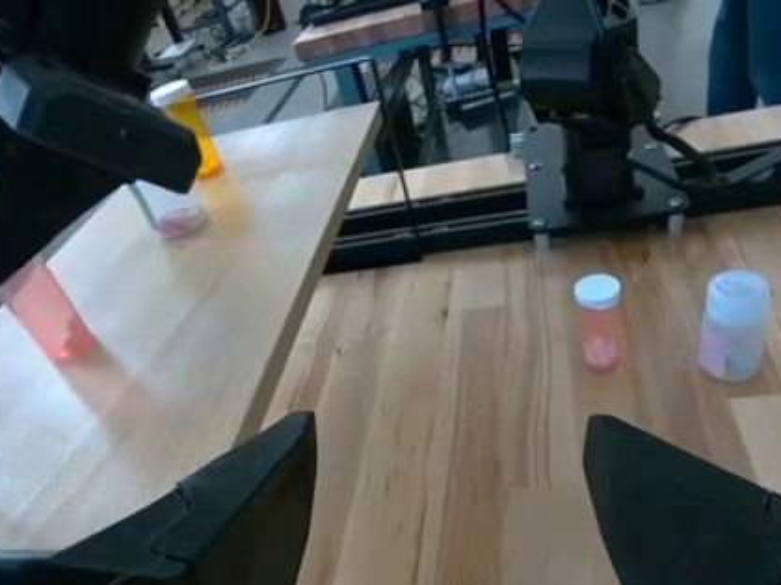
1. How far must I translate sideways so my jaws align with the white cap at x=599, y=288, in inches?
Right by 4.1 inches
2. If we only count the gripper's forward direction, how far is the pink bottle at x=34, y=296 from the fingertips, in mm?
160 millimetres
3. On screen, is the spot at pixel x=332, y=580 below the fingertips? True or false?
True
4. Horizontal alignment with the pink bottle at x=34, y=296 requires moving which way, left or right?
Left
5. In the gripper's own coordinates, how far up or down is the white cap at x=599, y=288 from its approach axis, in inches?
Down by 1.5 inches
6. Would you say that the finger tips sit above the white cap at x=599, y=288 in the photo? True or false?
False
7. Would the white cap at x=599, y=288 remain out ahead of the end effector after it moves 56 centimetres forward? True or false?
False
